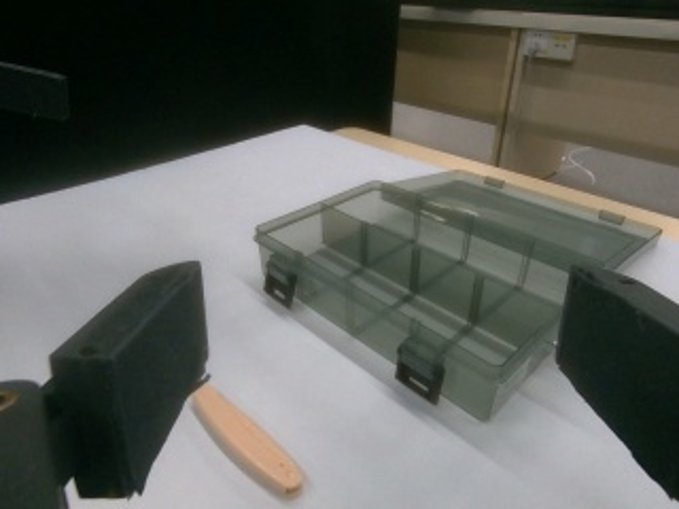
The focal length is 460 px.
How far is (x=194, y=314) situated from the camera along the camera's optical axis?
8.6 cm

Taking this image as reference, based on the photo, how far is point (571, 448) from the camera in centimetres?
22.1

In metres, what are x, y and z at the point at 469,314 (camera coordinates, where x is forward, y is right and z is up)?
(0.292, 0.083, -0.038)

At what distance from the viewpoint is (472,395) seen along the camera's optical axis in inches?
8.97

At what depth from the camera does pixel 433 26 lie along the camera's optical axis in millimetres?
1809

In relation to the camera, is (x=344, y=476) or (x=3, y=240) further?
(x=3, y=240)

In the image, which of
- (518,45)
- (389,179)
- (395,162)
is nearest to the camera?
(389,179)

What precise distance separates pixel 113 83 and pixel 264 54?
11.61 inches

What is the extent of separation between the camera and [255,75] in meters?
0.876

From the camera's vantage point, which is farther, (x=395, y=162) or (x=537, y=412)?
(x=395, y=162)

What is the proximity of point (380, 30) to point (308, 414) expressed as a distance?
3.530 ft

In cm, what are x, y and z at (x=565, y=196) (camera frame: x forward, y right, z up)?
(50.0, 24.6, 6.4)

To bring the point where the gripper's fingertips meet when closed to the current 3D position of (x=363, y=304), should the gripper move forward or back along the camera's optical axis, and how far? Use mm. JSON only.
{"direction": "forward", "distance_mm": 151}

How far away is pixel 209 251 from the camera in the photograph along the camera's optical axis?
0.385 metres

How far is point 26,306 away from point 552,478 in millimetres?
343

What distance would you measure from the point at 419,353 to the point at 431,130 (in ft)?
7.821

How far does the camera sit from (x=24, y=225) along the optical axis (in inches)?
16.76

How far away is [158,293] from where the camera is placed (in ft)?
0.255

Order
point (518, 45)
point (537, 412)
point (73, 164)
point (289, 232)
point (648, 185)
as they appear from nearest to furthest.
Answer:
1. point (537, 412)
2. point (289, 232)
3. point (73, 164)
4. point (518, 45)
5. point (648, 185)

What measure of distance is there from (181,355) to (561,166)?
7.763ft

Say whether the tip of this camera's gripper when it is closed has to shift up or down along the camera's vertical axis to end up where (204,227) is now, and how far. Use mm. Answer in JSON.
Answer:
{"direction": "up", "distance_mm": 31}

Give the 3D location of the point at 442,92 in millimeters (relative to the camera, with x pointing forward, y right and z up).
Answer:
(1863, 417, 658)

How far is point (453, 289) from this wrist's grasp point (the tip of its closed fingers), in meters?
0.197

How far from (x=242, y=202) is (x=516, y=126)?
56.55 inches

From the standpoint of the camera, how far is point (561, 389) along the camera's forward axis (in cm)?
25.3

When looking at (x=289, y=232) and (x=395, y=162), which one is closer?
(x=289, y=232)

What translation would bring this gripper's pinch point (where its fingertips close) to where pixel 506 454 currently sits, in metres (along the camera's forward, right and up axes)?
(0.107, 0.070, -0.089)
